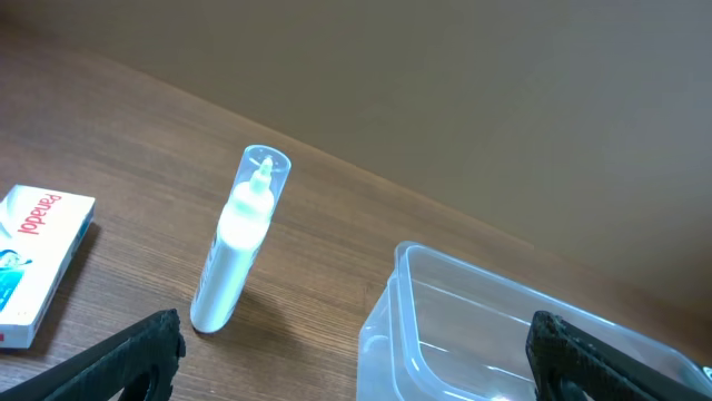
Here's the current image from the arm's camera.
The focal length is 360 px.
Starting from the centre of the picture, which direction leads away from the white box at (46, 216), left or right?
Right
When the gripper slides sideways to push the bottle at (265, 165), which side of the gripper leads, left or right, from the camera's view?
Left
